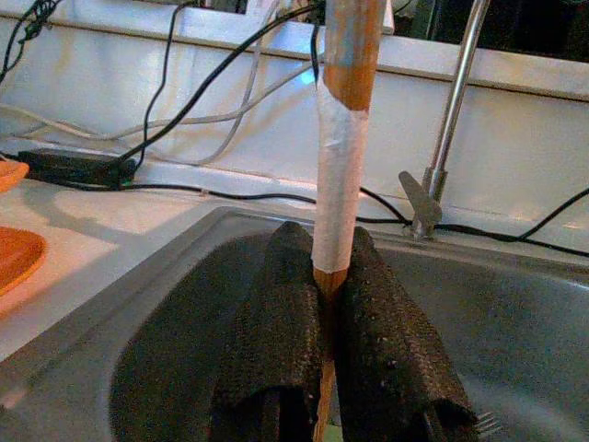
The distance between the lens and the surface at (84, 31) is 497 mm.
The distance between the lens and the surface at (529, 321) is 429 mm.
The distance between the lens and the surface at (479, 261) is 432 mm.
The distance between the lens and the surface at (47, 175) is 473 mm.
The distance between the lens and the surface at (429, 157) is 488 mm.
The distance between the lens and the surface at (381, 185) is 510 mm.
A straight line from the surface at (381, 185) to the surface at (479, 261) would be 157 mm long.
